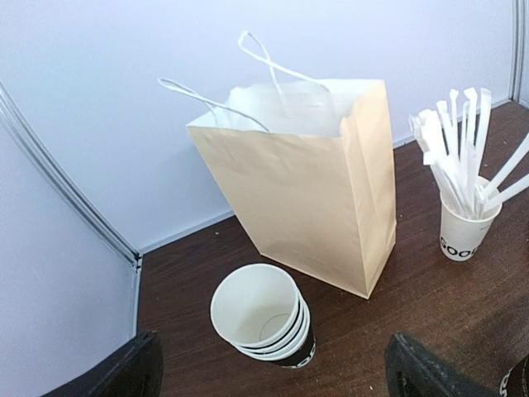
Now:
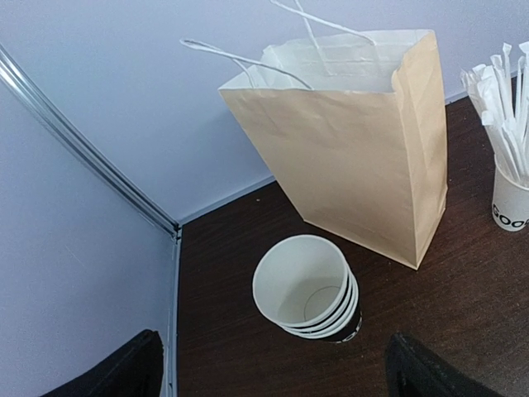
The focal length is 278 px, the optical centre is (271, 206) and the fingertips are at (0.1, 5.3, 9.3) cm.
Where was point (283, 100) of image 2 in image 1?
[244, 140]
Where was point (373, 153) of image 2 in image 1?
[323, 191]
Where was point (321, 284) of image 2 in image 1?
[275, 312]
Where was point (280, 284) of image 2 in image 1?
[237, 308]
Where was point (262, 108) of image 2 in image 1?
[225, 146]
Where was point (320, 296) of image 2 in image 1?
[274, 322]
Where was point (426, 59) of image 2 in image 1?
[375, 106]
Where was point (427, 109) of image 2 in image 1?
[375, 152]
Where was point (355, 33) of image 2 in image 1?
[313, 81]
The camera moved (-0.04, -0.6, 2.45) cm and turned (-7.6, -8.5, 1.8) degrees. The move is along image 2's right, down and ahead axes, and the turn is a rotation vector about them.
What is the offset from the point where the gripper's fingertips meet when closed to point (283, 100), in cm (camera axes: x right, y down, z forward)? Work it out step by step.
In image 1: (244, 140)
Lens distortion: small
Without the rotation = (244, 140) rotated by (7.6, 8.5, -1.8) degrees = (282, 100)
Disparity in x = 282 - 283 = -1 px, too small to triangulate
Depth by eye ~ 23.1 cm
Right of the camera ~ 1.0 cm
Down from the camera ~ -9.3 cm
From the fingertips = (right, down, depth) - fingertips = (1.0, -9.3, 23.1) - (0.1, 5.3, 9.3) = (0.9, -14.6, 13.8) cm
Between the fingers? no
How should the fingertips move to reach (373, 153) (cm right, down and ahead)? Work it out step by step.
In image 1: (323, 191)
Lens distortion: small
Without the rotation = (323, 191) rotated by (7.6, 8.5, -1.8) degrees = (367, 150)
Disparity in x = 367 - 373 = -6 px, too small to triangulate
Depth by eye ~ 21.6 cm
Right of the camera ~ 8.3 cm
Down from the camera ~ -4.4 cm
From the fingertips = (right, down, depth) - fingertips = (8.3, -4.4, 21.6) - (0.1, 5.3, 9.3) = (8.2, -9.7, 12.3) cm
Between the fingers? no
